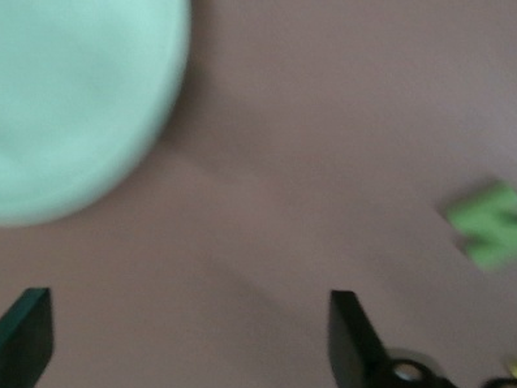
Query: How should I move, left or right, to get my gripper in line with the green plate at x=61, y=73?
Result: left
Query: Please report the distance between the lens and the green plate at x=61, y=73. Use millimetres. A rough figure will do.
Result: 243mm
Query: In the camera's picture, would you move the gripper up or down to point at the green plate at x=61, y=73?
Result: up
